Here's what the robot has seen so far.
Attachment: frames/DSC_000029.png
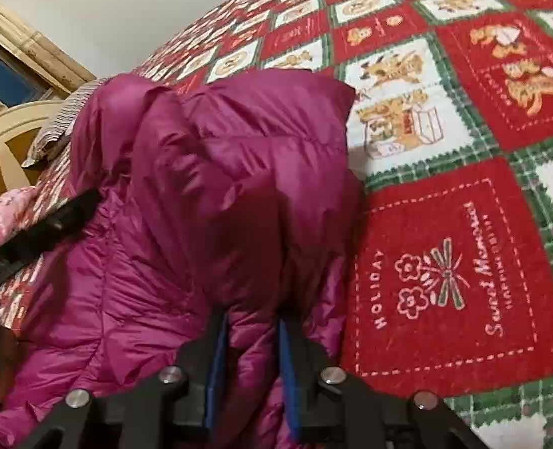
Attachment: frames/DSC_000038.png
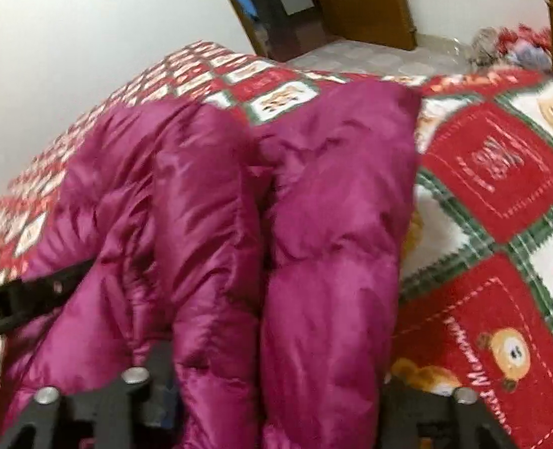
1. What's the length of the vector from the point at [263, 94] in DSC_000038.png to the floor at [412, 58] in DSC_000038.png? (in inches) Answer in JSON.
{"value_in": 72.5}
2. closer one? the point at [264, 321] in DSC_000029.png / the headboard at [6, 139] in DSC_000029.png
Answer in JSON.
{"value": "point at [264, 321] in DSC_000029.png"}
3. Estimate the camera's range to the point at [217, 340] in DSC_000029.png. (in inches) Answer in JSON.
{"value_in": 3.6}
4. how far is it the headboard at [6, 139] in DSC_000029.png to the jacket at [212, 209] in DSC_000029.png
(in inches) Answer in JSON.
{"value_in": 71.0}
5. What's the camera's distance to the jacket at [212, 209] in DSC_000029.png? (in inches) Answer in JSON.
{"value_in": 3.9}
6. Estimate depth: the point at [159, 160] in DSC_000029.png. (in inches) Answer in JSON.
{"value_in": 4.0}
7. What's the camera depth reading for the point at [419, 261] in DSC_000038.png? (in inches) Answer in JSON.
{"value_in": 5.3}
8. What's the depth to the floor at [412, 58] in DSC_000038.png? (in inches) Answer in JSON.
{"value_in": 65.8}
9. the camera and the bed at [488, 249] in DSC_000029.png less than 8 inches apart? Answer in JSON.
{"value": true}
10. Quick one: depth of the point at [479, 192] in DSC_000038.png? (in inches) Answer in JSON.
{"value_in": 5.5}
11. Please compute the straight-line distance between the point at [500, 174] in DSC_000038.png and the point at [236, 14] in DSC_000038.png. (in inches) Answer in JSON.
{"value_in": 92.5}
